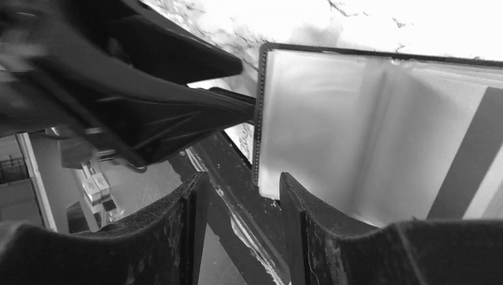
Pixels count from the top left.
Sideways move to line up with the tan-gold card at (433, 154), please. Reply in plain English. Approximately 9.8 centimetres to the right.
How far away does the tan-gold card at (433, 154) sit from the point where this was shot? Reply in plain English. Maybe 13.1 centimetres.
